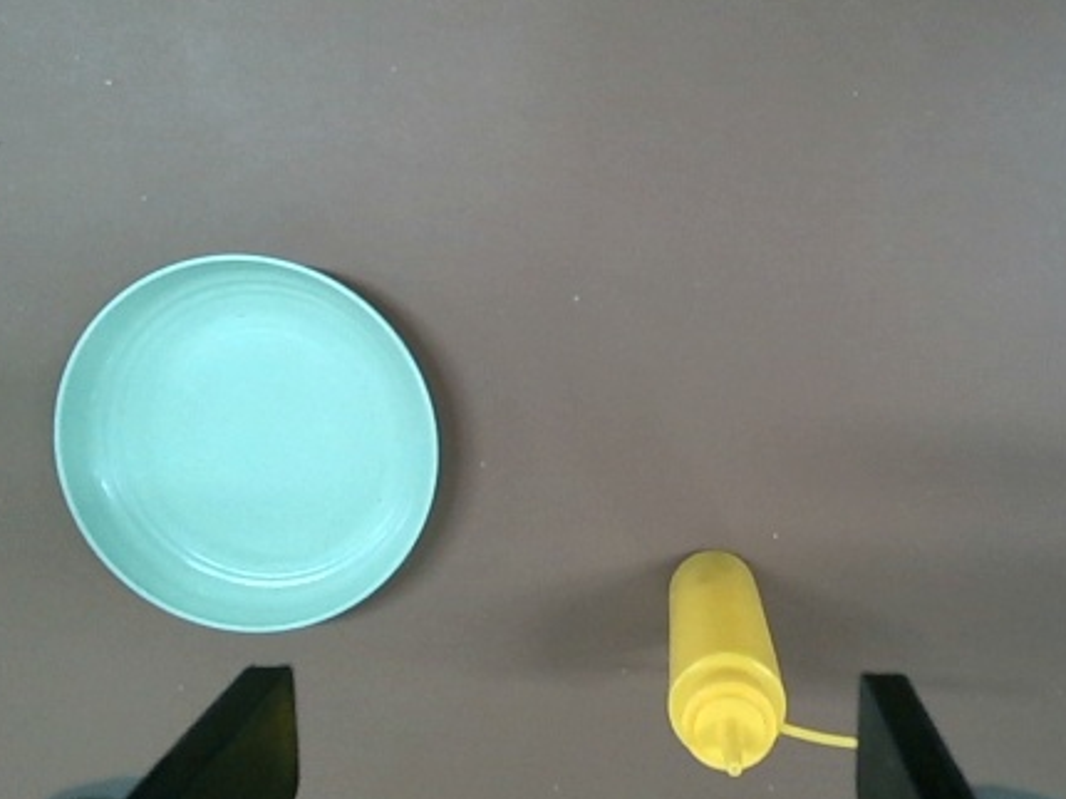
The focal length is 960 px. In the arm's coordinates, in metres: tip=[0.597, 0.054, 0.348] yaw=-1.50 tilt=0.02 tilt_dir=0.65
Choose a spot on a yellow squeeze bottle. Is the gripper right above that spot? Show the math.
Yellow squeeze bottle: pixel (727, 693)
Spot straight below the gripper: (630, 393)
Offset right in the image ≈ 0.040 m
Offset up in the image ≈ -0.098 m
Image right, in the arm's axes = (cos(yaw), sin(yaw)) = (cos(-1.50), sin(-1.50)) = (0.071, -0.997)
Image up, in the arm's axes = (-sin(yaw), cos(yaw)) = (0.997, 0.071)
Move = offset right * image right + offset up * image up = 0.040 * (0.071, -0.997) + (-0.098) * (0.997, 0.071) = (-0.095, -0.047) m
New position = tip + move = (0.597, 0.054) + (-0.095, -0.047) = (0.502, 0.007) m
Distance to move = sqrt((-0.095)^2 + (-0.047)^2) = 0.106 m
Lined up (within 0.02 m)? 0.106 >= 0.02, so no
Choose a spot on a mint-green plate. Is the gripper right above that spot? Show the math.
Mint-green plate: pixel (241, 428)
Spot straight below the gripper: (630, 393)
Offset right in the image ≈ -0.206 m
Offset up in the image ≈ -0.015 m
Image right, in the arm's axes = (cos(yaw), sin(yaw)) = (cos(-1.50), sin(-1.50)) = (0.071, -0.997)
Image up, in the arm's axes = (-sin(yaw), cos(yaw)) = (0.997, 0.071)
Move = offset right * image right + offset up * image up = -0.206 * (0.071, -0.997) + (-0.015) * (0.997, 0.071) = (-0.030, 0.204) m
New position = tip + move = (0.597, 0.054) + (-0.030, 0.204) = (0.567, 0.258) m
Distance to move = sqrt((-0.030)^2 + 0.204^2) = 0.206 m
Lined up (within 0.02 m)? 0.206 >= 0.02, so no
